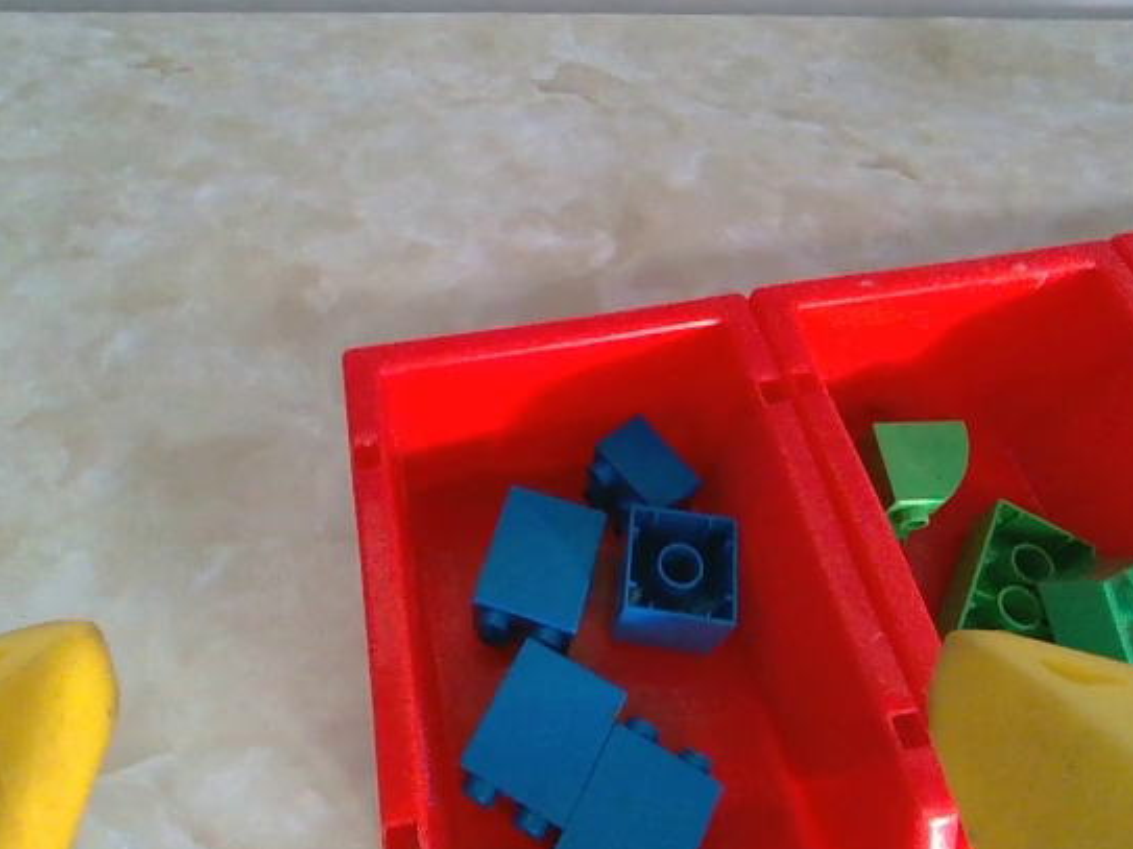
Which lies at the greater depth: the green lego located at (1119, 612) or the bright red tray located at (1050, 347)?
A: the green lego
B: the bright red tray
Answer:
B: the bright red tray
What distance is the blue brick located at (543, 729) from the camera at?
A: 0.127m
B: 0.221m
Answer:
B: 0.221m
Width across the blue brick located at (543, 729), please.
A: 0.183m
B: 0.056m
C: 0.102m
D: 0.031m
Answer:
D: 0.031m
